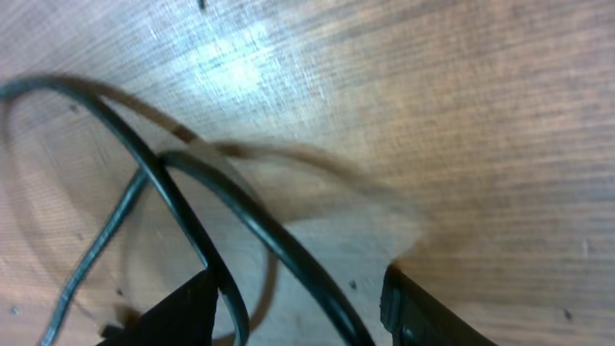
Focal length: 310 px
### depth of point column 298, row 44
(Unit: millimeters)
~81 millimeters.

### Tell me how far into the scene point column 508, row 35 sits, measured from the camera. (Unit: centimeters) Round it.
~6 centimeters.

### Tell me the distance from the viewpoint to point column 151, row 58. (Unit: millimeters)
~100 millimeters.

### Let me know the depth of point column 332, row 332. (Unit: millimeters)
~113 millimeters.

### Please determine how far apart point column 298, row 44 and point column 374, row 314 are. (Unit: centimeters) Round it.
~9 centimeters.

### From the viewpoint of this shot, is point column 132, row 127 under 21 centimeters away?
Yes.

